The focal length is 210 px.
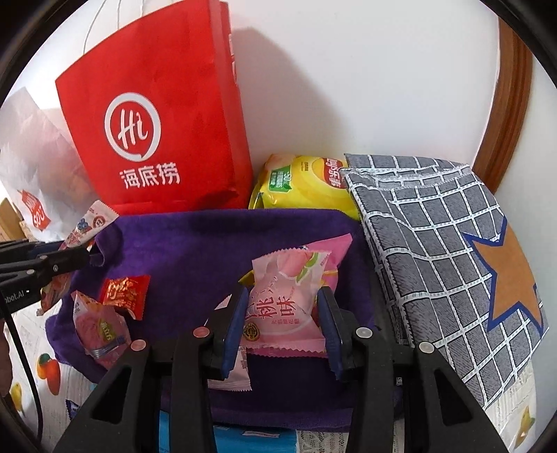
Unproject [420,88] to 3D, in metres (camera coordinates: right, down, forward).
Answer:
(0.209, -0.227, 0.215)

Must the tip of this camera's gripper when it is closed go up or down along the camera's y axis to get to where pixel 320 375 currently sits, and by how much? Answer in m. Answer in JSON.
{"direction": "down", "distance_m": 0.067}

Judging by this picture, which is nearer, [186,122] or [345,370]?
[345,370]

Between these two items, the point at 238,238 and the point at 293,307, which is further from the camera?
the point at 238,238

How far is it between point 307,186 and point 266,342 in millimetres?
196

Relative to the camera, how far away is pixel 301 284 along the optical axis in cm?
12.3

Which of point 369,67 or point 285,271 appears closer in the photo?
point 285,271

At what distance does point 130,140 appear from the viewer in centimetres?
17.3

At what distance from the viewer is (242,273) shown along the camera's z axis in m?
0.215

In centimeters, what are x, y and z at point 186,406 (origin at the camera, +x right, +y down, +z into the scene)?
(-2.7, 4.7, 4.1)

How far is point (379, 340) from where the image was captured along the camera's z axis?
0.229ft

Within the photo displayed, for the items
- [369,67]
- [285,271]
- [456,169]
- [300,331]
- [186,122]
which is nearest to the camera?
[300,331]

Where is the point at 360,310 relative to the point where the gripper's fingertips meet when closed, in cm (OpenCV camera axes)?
(5.8, 1.8, 1.9)

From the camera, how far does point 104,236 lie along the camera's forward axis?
0.223 metres

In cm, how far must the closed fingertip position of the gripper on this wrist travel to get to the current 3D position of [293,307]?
1.7

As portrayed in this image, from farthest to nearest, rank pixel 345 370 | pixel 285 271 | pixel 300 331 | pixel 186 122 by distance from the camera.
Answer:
1. pixel 186 122
2. pixel 285 271
3. pixel 300 331
4. pixel 345 370

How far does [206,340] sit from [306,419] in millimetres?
92

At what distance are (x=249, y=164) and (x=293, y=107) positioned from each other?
0.350 feet

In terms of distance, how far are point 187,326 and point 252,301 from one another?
0.102 m

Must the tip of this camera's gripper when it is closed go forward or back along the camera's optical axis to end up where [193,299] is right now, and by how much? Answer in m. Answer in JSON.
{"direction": "forward", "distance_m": 0.067}

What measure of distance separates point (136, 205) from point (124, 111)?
13.4 centimetres

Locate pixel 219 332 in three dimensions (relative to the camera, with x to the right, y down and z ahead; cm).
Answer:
(-2.5, 3.8, 7.7)

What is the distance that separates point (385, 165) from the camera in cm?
25.7

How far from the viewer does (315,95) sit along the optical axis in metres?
0.244

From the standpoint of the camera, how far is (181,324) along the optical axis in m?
0.177

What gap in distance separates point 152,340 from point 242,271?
0.392ft

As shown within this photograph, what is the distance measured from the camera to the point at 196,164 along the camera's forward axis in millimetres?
201
